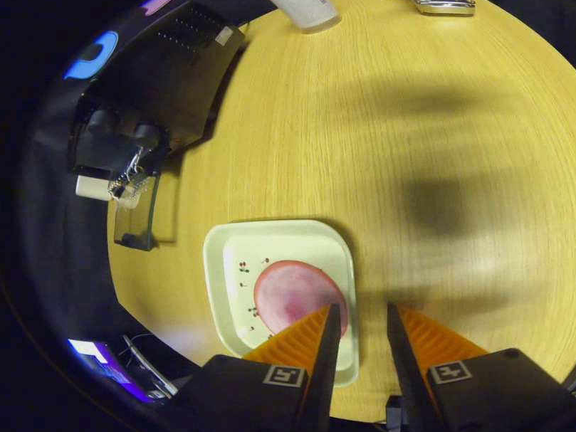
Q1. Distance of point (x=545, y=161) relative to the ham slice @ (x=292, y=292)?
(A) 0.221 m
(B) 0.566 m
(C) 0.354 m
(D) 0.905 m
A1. (A)

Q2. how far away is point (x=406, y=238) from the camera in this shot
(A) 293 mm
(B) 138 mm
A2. (B)

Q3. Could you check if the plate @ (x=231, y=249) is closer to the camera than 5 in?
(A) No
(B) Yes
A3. (A)

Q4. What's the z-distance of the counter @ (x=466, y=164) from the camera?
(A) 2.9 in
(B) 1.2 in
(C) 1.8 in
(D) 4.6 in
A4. (D)

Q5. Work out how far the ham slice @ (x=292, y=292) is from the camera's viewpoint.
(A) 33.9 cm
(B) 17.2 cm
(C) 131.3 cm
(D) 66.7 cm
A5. (B)

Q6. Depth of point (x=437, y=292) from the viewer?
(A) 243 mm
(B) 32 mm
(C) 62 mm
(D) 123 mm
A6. (D)

